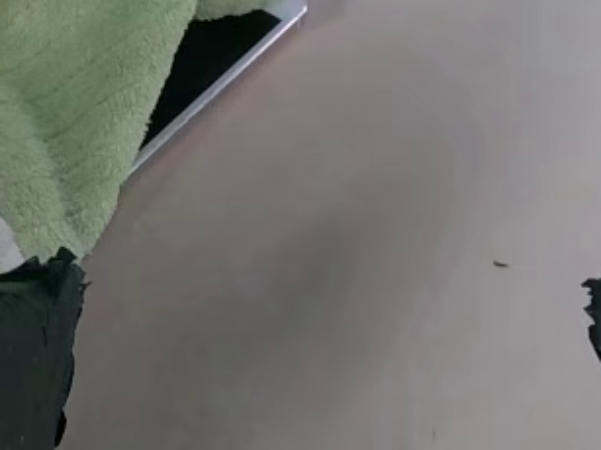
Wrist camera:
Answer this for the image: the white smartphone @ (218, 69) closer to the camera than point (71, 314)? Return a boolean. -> False
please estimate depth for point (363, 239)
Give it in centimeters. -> 21.7 cm.
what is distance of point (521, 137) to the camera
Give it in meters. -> 0.240 m.
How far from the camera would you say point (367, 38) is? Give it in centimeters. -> 26.0 cm.
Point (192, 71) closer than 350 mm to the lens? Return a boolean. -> True
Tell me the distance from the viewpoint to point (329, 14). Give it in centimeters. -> 26.4 cm.
